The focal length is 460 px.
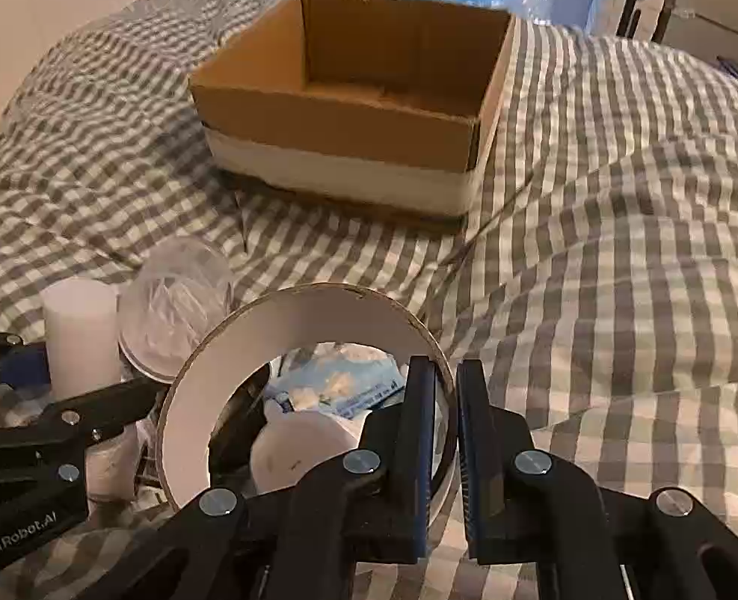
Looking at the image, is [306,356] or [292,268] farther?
[292,268]

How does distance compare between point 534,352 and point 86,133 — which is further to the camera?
point 86,133

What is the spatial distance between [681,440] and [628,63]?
1.472ft

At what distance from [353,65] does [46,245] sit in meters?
0.34

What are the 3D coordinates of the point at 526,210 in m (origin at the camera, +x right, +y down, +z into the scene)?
(0.112, -0.064, 0.314)

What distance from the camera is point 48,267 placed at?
24.6cm

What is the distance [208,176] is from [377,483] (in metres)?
0.35

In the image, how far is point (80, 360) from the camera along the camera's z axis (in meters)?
0.15

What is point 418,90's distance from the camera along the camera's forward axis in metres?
0.43

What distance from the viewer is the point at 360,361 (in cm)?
23.7

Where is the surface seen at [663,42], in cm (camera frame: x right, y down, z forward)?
(120.4, -106.9, 141.1)

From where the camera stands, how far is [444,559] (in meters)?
0.13

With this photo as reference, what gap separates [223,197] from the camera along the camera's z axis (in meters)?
0.38

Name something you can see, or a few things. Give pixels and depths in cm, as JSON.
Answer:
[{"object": "white tape roll", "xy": [219, 370], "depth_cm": 13.9}]

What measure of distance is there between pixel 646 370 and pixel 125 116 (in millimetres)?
443

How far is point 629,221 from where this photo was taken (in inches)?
9.58

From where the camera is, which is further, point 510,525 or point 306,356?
point 306,356

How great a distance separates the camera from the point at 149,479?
0.683 feet
